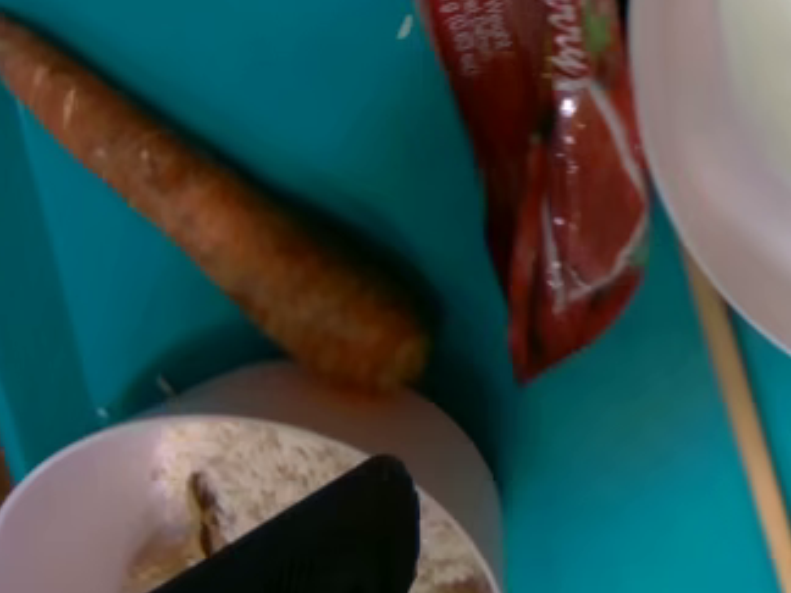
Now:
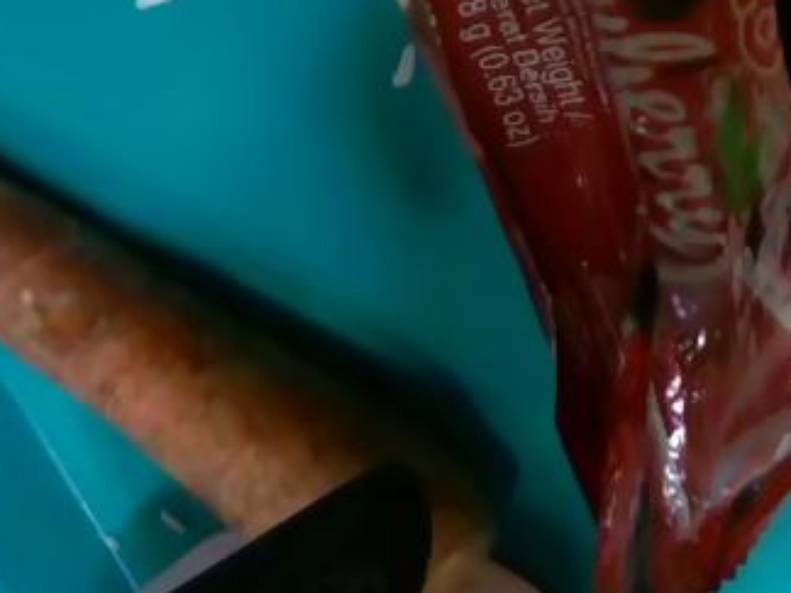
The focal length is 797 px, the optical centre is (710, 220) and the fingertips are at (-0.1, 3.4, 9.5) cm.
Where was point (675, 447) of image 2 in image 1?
[555, 232]
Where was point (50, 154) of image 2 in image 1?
[153, 81]
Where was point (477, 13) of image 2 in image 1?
out of view
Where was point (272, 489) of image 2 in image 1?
[292, 288]
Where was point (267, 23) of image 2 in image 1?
[320, 0]
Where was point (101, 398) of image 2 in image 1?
[183, 226]
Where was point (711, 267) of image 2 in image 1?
[580, 81]
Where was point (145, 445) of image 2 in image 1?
[208, 259]
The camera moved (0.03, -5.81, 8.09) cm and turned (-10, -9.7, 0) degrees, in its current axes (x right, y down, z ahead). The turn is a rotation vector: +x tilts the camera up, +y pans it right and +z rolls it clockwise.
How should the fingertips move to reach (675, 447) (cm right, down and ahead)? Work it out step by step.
Match in image 1: (555, 232)
Lens distortion: small
Without the rotation = (555, 232) rotated by (10, 9.7, 0) degrees = (691, 93)
Parallax in y = 93 − 447 = -354 px
Pixels from centre = 93 − 220 = -127 px
Depth = (focal length × move down − pixels from centre × move ahead) / parallax = (797 × (-5.81) − (-127) × 8.09) / (-354) = (-4630.57 − (-1027.43)) / (-354) = -3603.14 / (-354) = 10.2 cm
Right of the camera = (x − centre x) × depth / focal length = (675 − 710) × 10.2 / 797 = -0.4 cm
Down from the camera = (y − centre y) × depth / focal length = (447 − 220) × 10.2 / 797 = 2.9 cm
Offset = (right, down, depth) − fingertips = (-0.4, 2.9, 10.2) − (-0.1, 3.4, 9.5) = (-0.3, -0.5, 0.7) cm
Is that point where the fingertips would close? maybe
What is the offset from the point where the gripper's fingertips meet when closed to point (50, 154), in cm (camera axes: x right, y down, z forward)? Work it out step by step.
Match in image 1: (153, 81)
Lens distortion: small
Without the rotation = (153, 81) rotated by (10, 9.7, 0) degrees = (315, -47)
Parallax in x = 315 − 50 = 265 px
Pixels from centre = 315 − 710 = -395 px
Depth = (focal length × move right − pixels from centre × move ahead) / parallax = (797 × 0.03 − (-395) × 8.09) / 265 = (23.91 − (-3195.55)) / 265 = 3219.46 / 265 = 12.1 cm
Right of the camera ≈ -10.2 cm
Down from the camera ≈ -1.0 cm
Offset = (right, down, depth) − fingertips = (-10.2, -1.0, 12.1) − (-0.1, 3.4, 9.5) = (-10.1, -4.4, 2.6) cm
Is that point where the fingertips would close? no
